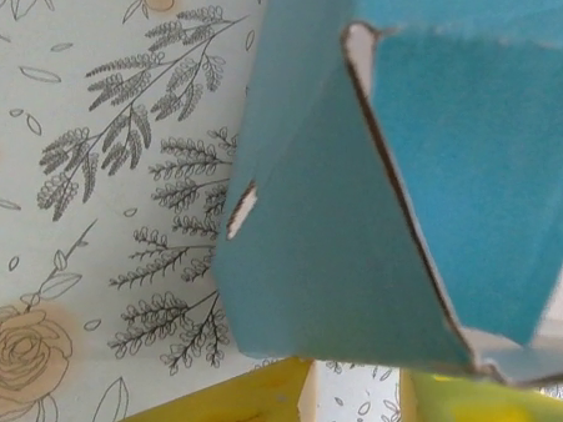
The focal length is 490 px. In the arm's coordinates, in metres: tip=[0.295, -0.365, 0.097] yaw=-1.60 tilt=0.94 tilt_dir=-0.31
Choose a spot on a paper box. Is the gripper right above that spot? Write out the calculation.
Paper box: at (447, 69)
Spot straight below the gripper: (275, 395)
Offset right in the picture ≈ -0.013 m (as if seen from straight overhead; perspective puts the point's pixel right of the landing spot)
Offset up in the picture ≈ 0.025 m
Picture right, in the arm's axes = (cos(yaw), sin(yaw)) = (cos(-1.60), sin(-1.60)) = (-0.029, -1.000)
Picture up, in the arm's axes = (-sin(yaw), cos(yaw)) = (1.000, -0.029)
Move = offset right · picture right + offset up · picture up = -0.013 · (-0.029, -1.000) + 0.025 · (1.000, -0.029) = (0.025, 0.012) m
Target = tip + move = (0.295, -0.365) + (0.025, 0.012) = (0.320, -0.353) m
Distance to move = √(0.025² + 0.012²) = 0.028 m
Lined up (within 0.02 m)? 0.028 ≥ 0.02, so no
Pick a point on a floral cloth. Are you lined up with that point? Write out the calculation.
Floral cloth: at (102, 16)
Spot straight below the gripper: (275, 395)
Offset right in the picture ≈ -0.076 m
Offset up in the picture ≈ 0.134 m
Picture right, in the arm's axes = (cos(yaw), sin(yaw)) = (cos(-1.60), sin(-1.60)) = (-0.029, -1.000)
Picture up, in the arm's axes = (-sin(yaw), cos(yaw)) = (1.000, -0.029)
Move = offset right · picture right + offset up · picture up = -0.076 · (-0.029, -1.000) + 0.134 · (1.000, -0.029) = (0.136, 0.072) m
Target = tip + move = (0.295, -0.365) + (0.136, 0.072) = (0.431, -0.293) m
Distance to move = √(0.136² + 0.072²) = 0.154 m
Lined up (within 0.02 m)? 0.154 ≥ 0.02, so no
